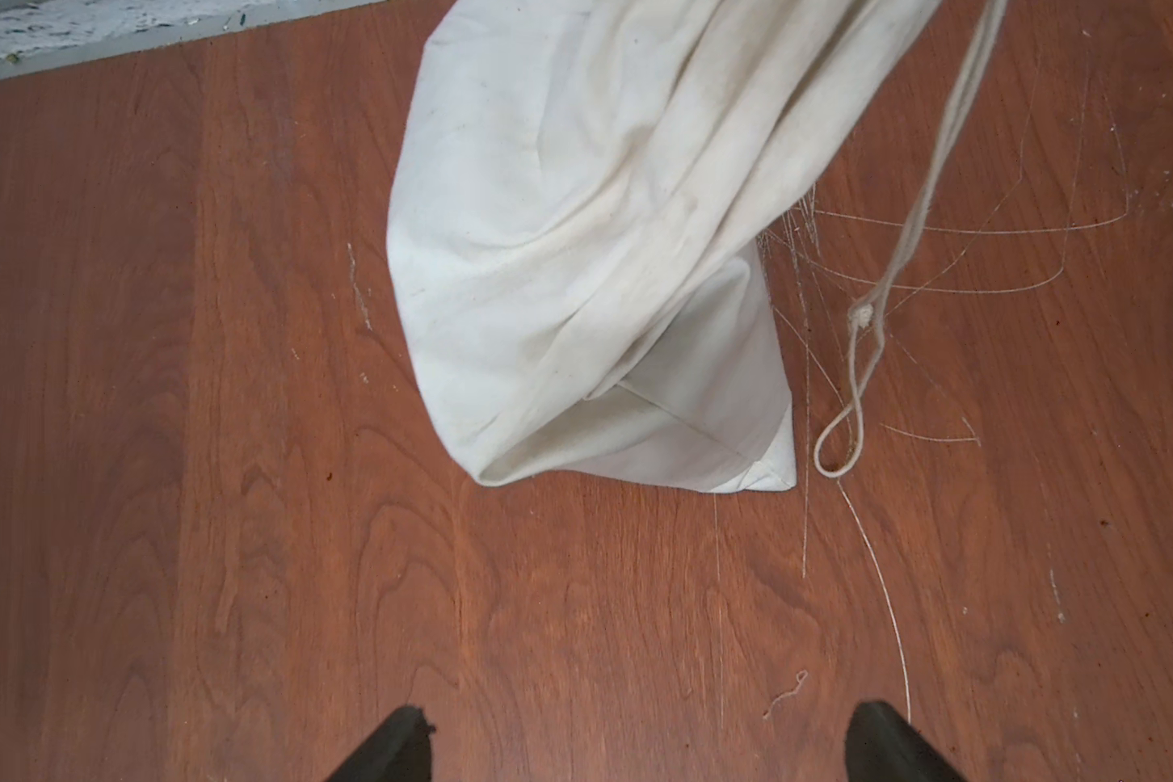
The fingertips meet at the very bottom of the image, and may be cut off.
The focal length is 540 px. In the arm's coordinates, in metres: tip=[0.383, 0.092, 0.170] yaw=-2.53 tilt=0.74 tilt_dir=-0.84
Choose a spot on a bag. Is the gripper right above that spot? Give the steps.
Bag: pixel (636, 111)
Where the gripper would land: (685, 648)
Offset right in the picture ≈ -0.003 m
Offset up in the picture ≈ 0.118 m
Picture right, in the arm's axes = (cos(yaw), sin(yaw)) = (cos(-2.53), sin(-2.53)) = (-0.819, -0.574)
Picture up, in the arm's axes = (-sin(yaw), cos(yaw)) = (0.574, -0.819)
Move = offset right * picture right + offset up * picture up = -0.003 * (-0.819, -0.574) + 0.118 * (0.574, -0.819) = (0.070, -0.095) m
New position = tip + move = (0.383, 0.092) + (0.070, -0.095) = (0.453, -0.003) m
Distance to move = sqrt(0.070^2 + (-0.095)^2) = 0.118 m
Lined up (within 0.02 m)? 0.118 >= 0.02, so no
